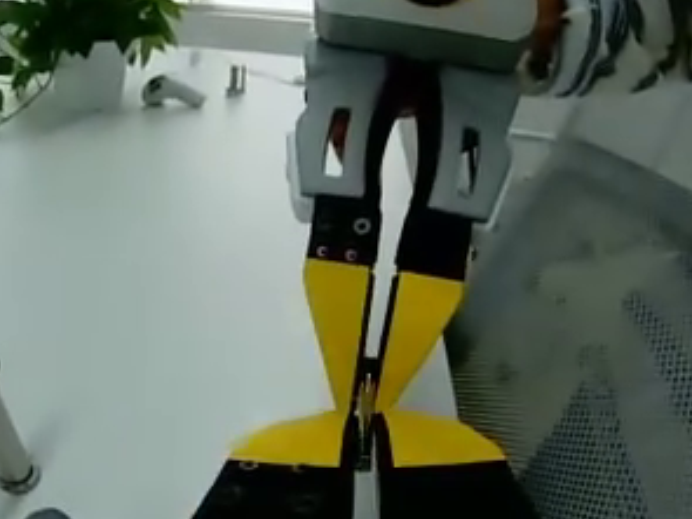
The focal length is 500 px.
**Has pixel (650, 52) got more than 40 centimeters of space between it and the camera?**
no

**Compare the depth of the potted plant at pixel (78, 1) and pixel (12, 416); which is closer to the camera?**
pixel (12, 416)

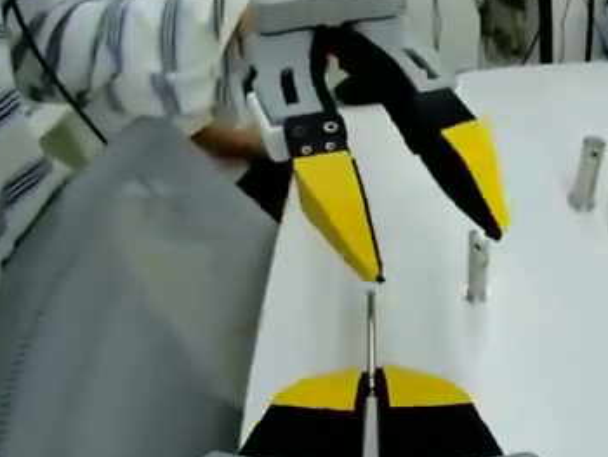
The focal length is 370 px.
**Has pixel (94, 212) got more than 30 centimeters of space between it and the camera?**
no

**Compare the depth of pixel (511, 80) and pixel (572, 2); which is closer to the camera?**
pixel (511, 80)

